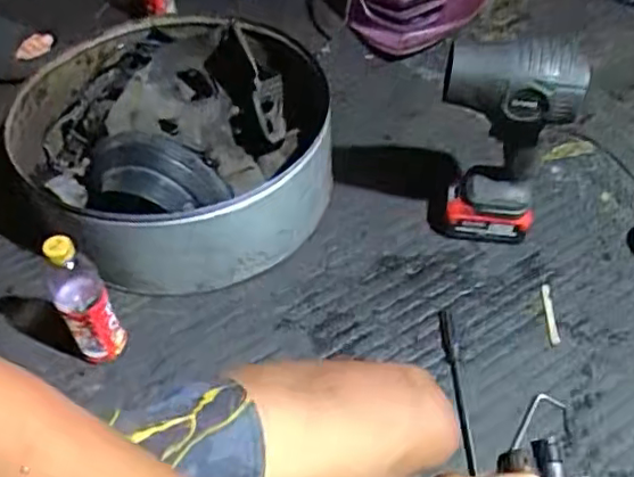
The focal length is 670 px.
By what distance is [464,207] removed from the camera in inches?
34.96

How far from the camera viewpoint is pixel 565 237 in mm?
923

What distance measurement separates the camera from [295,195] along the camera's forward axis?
84.4cm

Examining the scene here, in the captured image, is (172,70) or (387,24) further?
(387,24)

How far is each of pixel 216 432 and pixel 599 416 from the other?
0.484 metres

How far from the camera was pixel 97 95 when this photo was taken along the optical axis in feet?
3.401

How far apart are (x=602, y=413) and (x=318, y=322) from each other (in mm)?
350

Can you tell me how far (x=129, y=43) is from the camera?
1.032m

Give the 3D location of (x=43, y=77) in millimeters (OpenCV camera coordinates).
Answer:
(-417, -245, 1028)

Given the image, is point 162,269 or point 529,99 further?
point 162,269

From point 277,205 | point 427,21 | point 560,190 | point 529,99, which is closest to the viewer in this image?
point 529,99

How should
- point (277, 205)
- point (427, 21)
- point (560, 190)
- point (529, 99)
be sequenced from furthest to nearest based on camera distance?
point (427, 21)
point (560, 190)
point (277, 205)
point (529, 99)

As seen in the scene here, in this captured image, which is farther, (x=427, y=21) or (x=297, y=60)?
(x=427, y=21)

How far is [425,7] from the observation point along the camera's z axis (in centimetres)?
113.0

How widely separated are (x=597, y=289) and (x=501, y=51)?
0.339 metres

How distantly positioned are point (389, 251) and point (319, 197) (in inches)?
4.92

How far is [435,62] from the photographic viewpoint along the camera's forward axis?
1.151 m

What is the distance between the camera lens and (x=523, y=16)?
1149 millimetres

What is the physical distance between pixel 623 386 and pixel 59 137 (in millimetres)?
854

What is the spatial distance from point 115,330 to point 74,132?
14.36 inches

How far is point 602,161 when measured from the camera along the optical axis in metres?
0.985

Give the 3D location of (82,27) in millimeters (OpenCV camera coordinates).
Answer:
(-460, -413, 1319)

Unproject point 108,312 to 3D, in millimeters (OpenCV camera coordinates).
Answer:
(-242, 86, 783)
